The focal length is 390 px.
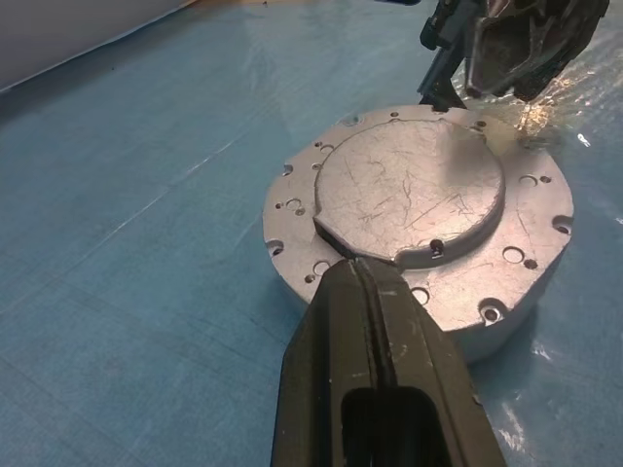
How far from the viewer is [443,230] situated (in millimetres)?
108

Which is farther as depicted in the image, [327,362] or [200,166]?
[200,166]

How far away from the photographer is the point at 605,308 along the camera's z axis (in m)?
0.135

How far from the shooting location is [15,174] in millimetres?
304

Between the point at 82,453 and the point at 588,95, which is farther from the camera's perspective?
the point at 588,95

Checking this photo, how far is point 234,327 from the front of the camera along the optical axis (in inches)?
6.12

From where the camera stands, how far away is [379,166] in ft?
0.422

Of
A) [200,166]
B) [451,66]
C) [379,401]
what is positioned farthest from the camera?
[200,166]

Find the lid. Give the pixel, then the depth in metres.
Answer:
(409, 191), 0.119 metres

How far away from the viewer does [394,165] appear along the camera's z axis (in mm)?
127

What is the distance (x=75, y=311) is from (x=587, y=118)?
29.3 cm

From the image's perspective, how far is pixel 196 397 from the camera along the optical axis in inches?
5.46

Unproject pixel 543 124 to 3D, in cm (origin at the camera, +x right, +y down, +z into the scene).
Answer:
(13.2, -6.5, 21.7)

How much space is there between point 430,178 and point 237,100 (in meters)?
0.247

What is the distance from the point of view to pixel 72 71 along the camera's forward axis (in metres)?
0.487

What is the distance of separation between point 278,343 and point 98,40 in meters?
0.599

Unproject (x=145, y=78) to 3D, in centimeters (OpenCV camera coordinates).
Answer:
(-18.3, -17.3, 41.3)

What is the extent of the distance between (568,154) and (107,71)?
49.0cm
